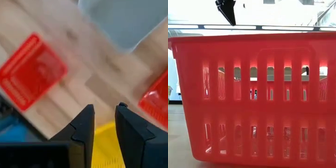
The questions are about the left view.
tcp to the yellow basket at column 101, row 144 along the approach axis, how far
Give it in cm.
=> 21.1
